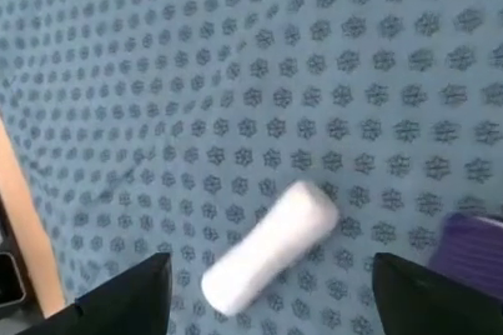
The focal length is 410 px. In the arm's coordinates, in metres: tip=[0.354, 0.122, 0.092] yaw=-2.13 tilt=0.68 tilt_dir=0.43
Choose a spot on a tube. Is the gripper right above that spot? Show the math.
Tube: pixel (266, 263)
Spot straight below the gripper: (363, 241)
Gap right in the picture ≈ -0.039 m
Gap up in the picture ≈ -0.010 m
Picture right, in the arm's axes = (cos(yaw), sin(yaw)) = (cos(-2.13), sin(-2.13)) = (-0.531, -0.848)
Picture up, in the arm's axes = (-sin(yaw), cos(yaw)) = (0.848, -0.531)
Move = gap right × picture right + gap up × picture up = -0.039 × (-0.531, -0.848) + (-0.010) × (0.848, -0.531) = (0.012, 0.038) m
New position = tip + move = (0.354, 0.122) + (0.012, 0.038) = (0.366, 0.160) m
Length of the move = √(0.012² + 0.038²) = 0.040 m
Lined up (within 0.02 m)? 0.040 ≥ 0.02, so no
